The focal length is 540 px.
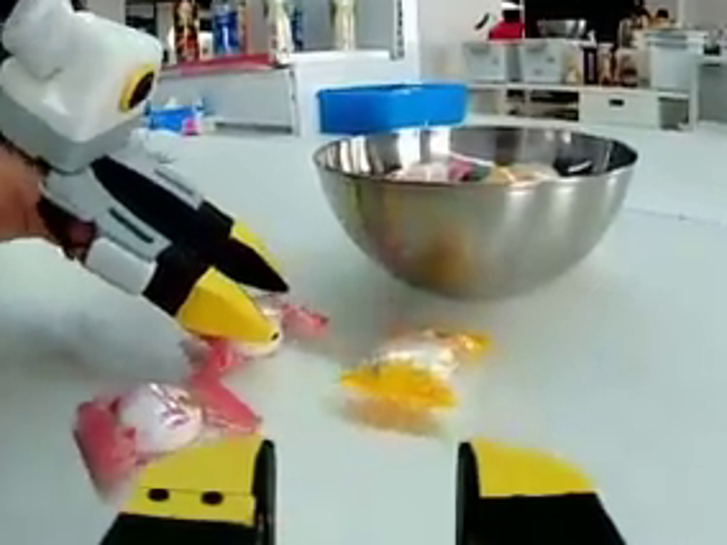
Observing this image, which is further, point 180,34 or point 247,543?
point 180,34

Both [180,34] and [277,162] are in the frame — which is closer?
[277,162]

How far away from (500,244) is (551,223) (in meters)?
0.027

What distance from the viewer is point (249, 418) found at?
0.723ft

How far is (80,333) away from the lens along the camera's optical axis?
303mm

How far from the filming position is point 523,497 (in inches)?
3.47

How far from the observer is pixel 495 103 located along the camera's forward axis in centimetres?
286.1

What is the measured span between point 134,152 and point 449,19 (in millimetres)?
3060

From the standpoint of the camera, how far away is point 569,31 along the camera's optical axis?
7.954 feet

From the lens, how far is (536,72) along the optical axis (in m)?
2.528

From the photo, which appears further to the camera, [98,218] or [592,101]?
[592,101]

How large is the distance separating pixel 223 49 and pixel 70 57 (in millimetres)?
1131

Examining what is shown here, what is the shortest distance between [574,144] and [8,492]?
398mm

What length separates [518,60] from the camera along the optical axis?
258.5cm

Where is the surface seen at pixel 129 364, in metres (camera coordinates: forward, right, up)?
(0.272, -0.126, -0.054)

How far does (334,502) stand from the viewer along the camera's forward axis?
18.4 cm

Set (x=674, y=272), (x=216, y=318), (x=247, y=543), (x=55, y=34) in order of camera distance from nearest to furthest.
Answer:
(x=247, y=543), (x=55, y=34), (x=216, y=318), (x=674, y=272)

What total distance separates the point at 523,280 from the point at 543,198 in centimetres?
5.7

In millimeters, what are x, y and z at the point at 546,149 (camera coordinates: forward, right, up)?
(379, 137, 89)

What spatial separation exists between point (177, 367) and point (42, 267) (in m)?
0.227

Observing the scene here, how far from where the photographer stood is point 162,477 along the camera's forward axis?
0.086m

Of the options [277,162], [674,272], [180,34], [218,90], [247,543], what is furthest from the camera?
[180,34]

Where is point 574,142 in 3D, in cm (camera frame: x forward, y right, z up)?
(36.4, 15.5, 9.1)
